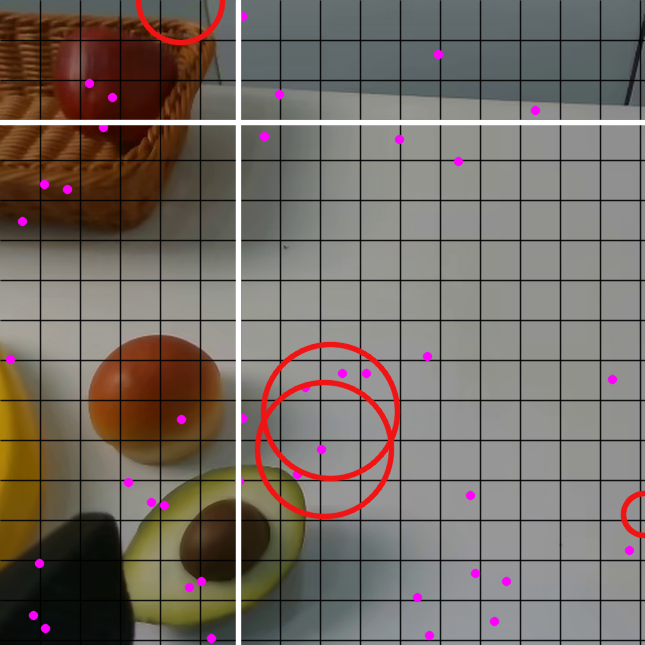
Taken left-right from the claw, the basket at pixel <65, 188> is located 8 in left.
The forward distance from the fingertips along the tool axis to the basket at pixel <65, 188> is 15 in.
